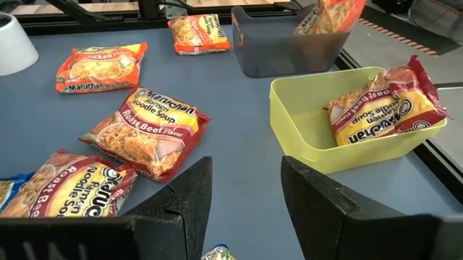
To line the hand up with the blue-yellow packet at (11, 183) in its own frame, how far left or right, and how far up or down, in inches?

Left by 9.3 inches and down by 3.2 inches

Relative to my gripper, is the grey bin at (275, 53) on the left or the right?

Right

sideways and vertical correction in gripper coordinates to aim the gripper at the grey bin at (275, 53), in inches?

Right by 2.5 inches and up by 1.4 inches

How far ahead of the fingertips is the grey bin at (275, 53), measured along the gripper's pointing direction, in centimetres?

31.7 centimetres

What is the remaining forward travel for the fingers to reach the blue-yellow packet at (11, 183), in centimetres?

10.9 centimetres

